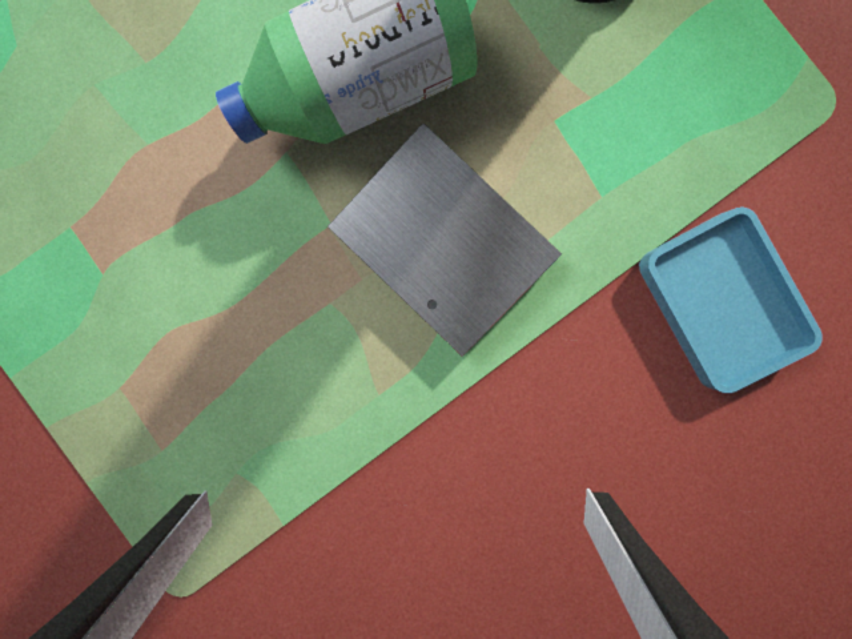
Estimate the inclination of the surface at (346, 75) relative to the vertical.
50°
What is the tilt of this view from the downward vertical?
4°
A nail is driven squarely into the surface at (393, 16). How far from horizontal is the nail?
74°
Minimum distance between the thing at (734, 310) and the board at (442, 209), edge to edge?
5 cm
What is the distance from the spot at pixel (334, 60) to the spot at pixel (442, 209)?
10 cm
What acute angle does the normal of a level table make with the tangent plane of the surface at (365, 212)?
90°
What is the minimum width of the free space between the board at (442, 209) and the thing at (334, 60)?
1 cm
